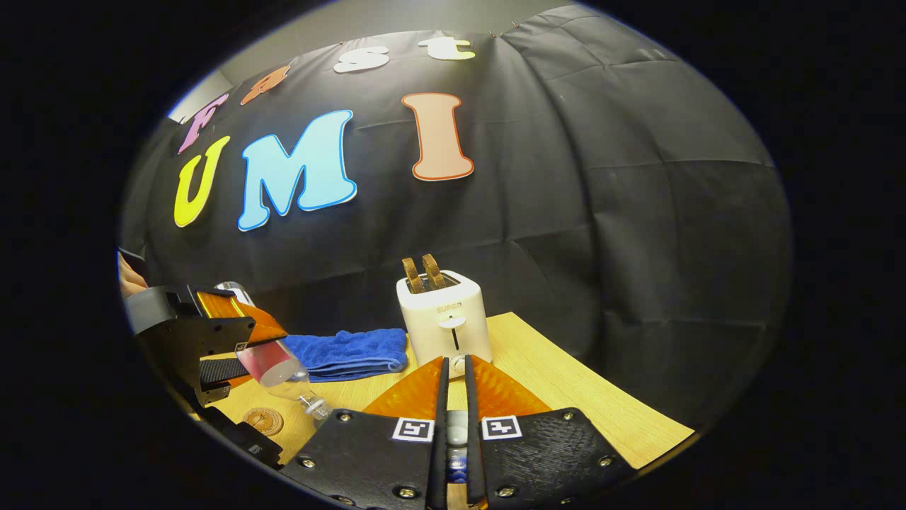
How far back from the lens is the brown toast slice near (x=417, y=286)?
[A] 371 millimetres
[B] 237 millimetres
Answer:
[A]
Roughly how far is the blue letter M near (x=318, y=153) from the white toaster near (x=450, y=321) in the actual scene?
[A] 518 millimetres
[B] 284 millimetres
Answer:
[A]
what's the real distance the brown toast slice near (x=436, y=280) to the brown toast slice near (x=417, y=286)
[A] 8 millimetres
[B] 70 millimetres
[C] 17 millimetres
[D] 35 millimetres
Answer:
[D]
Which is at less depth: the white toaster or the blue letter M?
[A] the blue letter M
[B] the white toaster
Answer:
[B]
